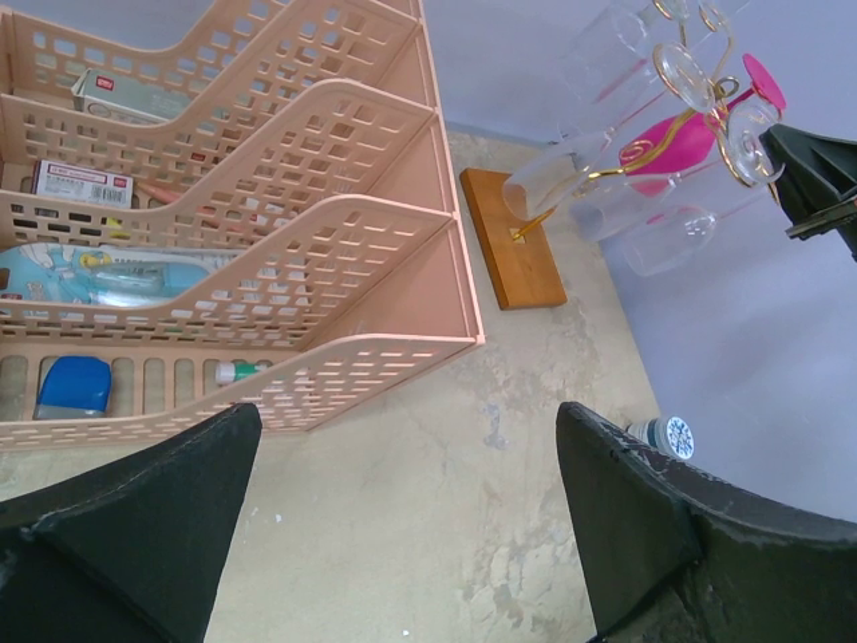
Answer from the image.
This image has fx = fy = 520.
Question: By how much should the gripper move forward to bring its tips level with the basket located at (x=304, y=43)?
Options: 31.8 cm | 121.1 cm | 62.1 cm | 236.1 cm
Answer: 31.8 cm

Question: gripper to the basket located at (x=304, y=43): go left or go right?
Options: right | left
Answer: left

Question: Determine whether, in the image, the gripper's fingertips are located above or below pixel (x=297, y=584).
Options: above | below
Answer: above

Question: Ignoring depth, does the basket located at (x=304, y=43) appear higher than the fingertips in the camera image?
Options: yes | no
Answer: yes

